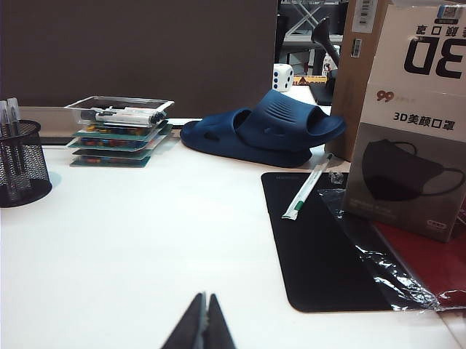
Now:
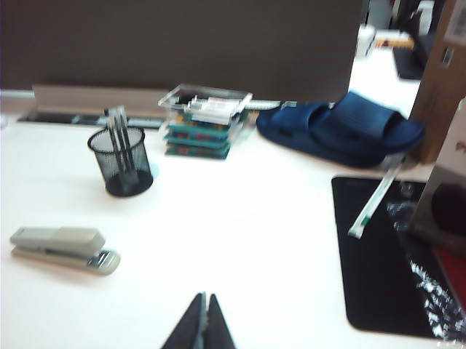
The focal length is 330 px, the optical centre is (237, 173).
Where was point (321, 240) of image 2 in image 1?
[253, 227]
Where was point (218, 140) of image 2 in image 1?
[135, 144]
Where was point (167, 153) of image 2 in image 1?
[73, 163]
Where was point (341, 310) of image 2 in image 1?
[281, 291]
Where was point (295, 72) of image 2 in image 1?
[217, 85]
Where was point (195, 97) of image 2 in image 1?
[110, 107]
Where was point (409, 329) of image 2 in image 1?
[361, 301]
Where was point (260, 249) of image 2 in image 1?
[182, 242]
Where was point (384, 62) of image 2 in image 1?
[302, 93]
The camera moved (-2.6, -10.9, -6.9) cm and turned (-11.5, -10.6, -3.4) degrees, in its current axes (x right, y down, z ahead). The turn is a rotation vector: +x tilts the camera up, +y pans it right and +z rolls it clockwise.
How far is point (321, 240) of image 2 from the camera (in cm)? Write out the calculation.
Same point in image 1: (253, 227)
Lens distortion: small
Without the rotation = (253, 227) rotated by (11.5, 10.6, 3.4) degrees = (314, 163)
Shift in y = 163 − 240 = -77 px
Pixels from centre = 163 − 173 = -10 px
Depth = (focal length × move down − pixels from centre × move ahead) ÷ shift = (330 × (-10.9) − (-10) × (-6.9)) ÷ (-77) = (-3597 − 69) ÷ (-77) = -3666 ÷ (-77) = 47.6 cm
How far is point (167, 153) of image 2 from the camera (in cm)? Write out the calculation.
Same point in image 1: (73, 163)
Lens distortion: small
Without the rotation = (73, 163) rotated by (11.5, 10.6, 3.4) degrees = (143, 91)
Shift in y = 91 − 153 = -62 px
Pixels from centre = 91 − 173 = -82 px
Depth = (focal length × move down − pixels from centre × move ahead) ÷ shift = (330 × (-10.9) − (-82) × (-6.9)) ÷ (-62) = (-3597 − 565.8) ÷ (-62) = -4162.8 ÷ (-62) = 67.1 cm
